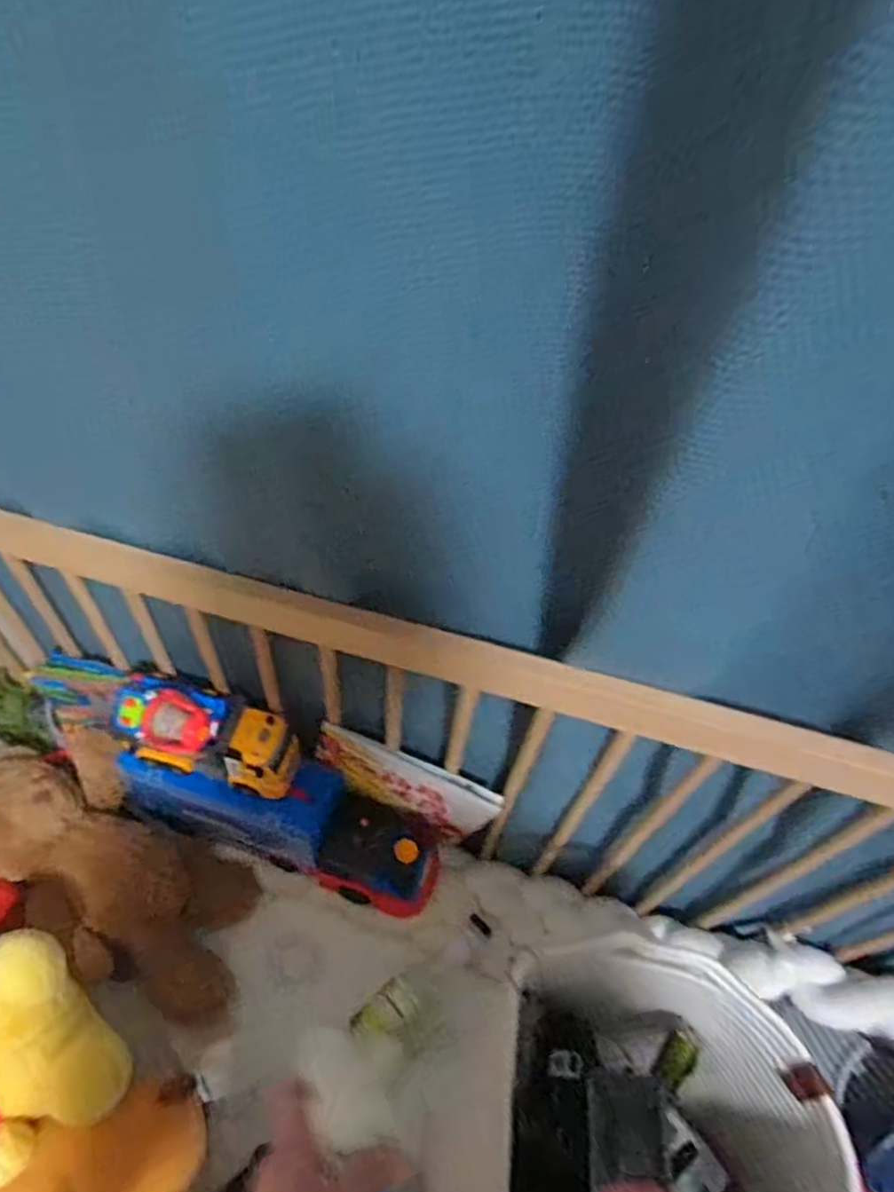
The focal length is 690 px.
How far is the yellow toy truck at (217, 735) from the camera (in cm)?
77.7
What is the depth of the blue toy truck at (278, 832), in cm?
85.5
